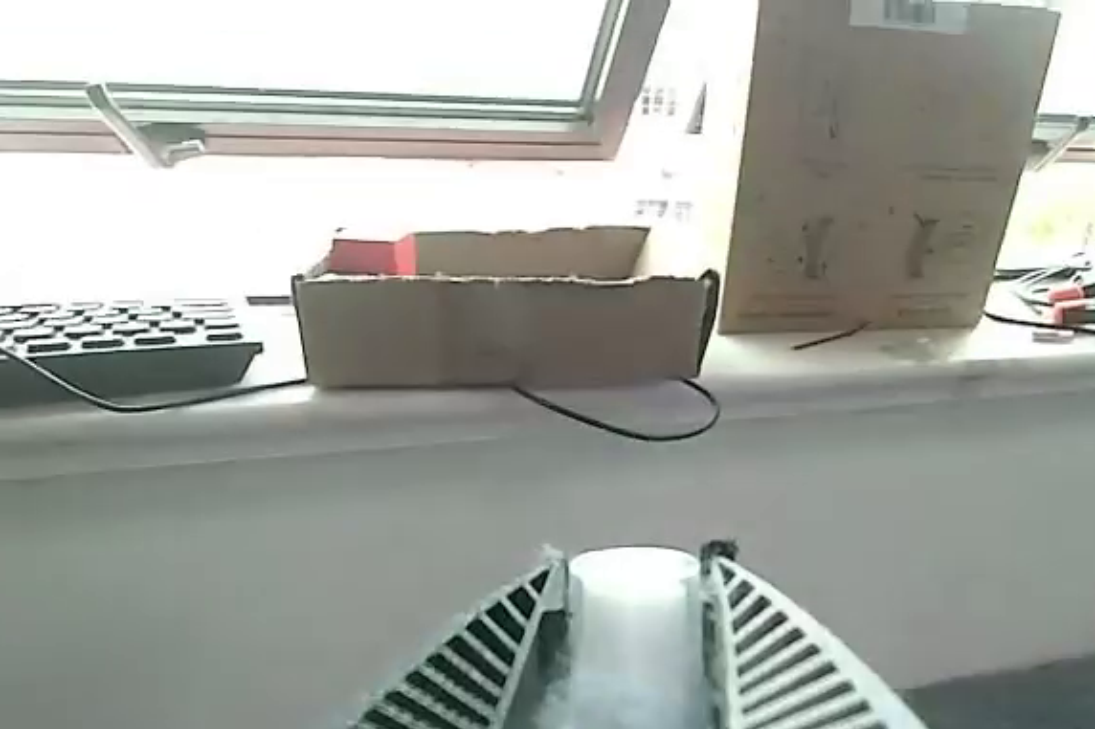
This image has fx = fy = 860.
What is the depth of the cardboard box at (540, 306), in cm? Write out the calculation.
Physical size ~ 18.3 cm
Edge pixels: (297, 308), (715, 305)
Size in pixels = sqrt((715 - 297)**2 + (308 - 305)**2) = 418 px
Distance from the camera = focal length * physical size / size in pixels = 860 * 18.3 / 418 = 37.7 cm
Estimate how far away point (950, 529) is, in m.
0.578
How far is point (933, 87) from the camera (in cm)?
47.2
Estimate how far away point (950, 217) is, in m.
0.511
